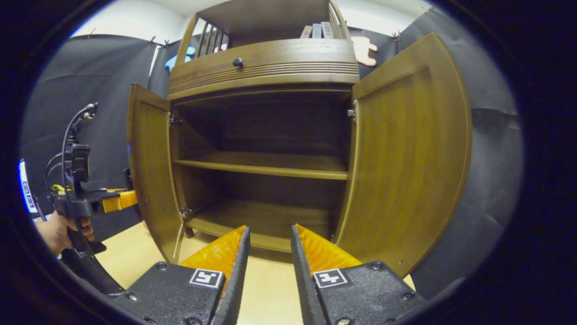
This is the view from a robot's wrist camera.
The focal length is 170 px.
> Estimate how far from the lens the spot at (383, 210) is.
0.213 m
> Estimate how far from the lens the spot at (132, 171) is.
0.224 m
> Estimate how far from the lens the spot at (170, 176) is.
0.426 m
